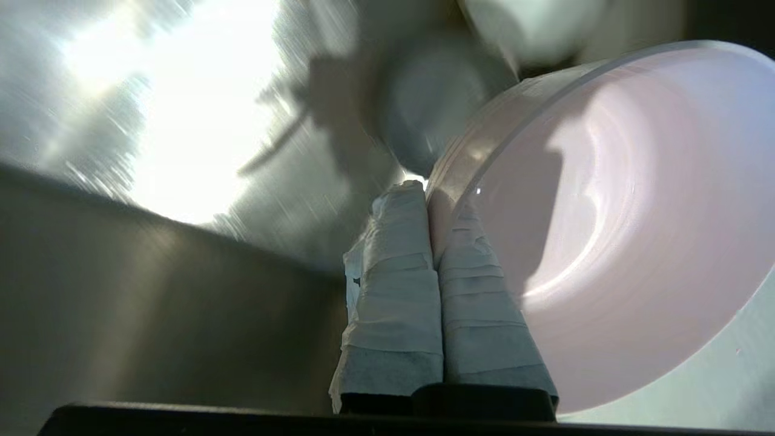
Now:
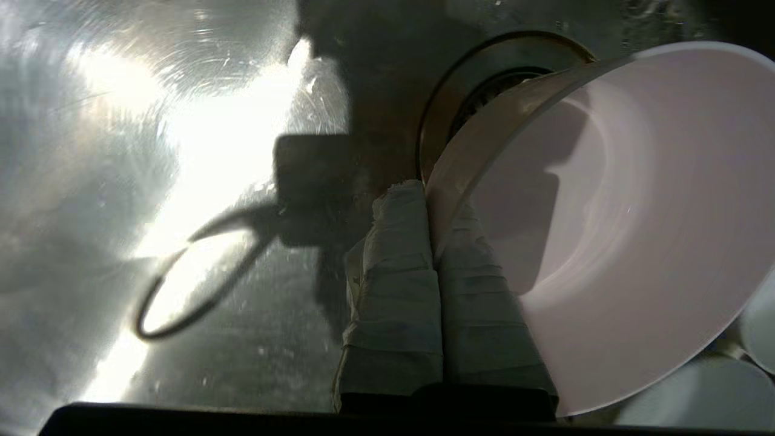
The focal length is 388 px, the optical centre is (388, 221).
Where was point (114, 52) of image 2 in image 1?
out of view
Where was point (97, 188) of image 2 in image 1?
out of view
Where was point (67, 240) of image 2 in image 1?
out of view
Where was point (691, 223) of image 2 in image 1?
out of view
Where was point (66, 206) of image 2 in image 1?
out of view
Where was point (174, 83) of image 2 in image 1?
out of view
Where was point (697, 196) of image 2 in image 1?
out of view
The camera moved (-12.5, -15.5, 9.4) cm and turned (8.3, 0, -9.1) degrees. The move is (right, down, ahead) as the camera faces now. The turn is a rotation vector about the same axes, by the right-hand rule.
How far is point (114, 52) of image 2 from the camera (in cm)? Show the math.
Match in image 1: out of view, so can't triangulate
Depth by eye ≈ 15.0 cm
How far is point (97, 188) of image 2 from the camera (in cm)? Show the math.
Match in image 1: out of view, so can't triangulate
Depth by eye ≈ 15.5 cm
